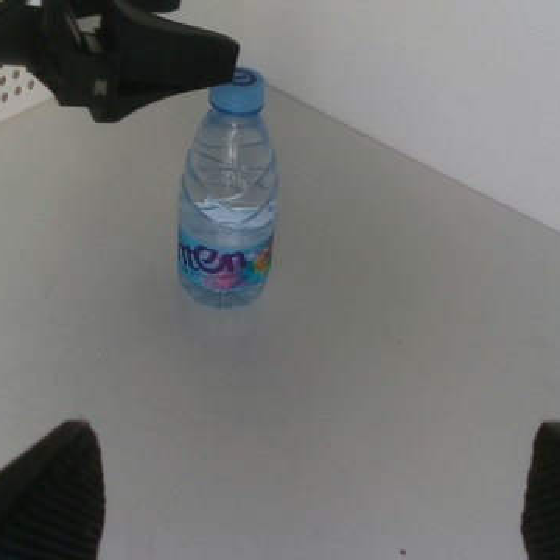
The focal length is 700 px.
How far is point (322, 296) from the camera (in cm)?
52.5
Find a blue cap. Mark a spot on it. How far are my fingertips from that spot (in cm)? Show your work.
Where the fingertips would meet: at (320, 466), depth ~ 11.9 cm
Blue cap: at (238, 95), depth ~ 40.1 cm
Forward = object depth - fingertip depth = 40.1 - 11.9 = 28.2 cm
Right of the fingertips ~ -3.1 cm
Down from the fingertips ~ -13.6 cm
Total distance = sqrt(forward**2 + right**2 + down**2) = sqrt(28.2**2 + (-3.1)**2 + (-13.6)**2) = 31.5 cm
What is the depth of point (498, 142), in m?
0.616
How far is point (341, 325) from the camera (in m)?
0.504
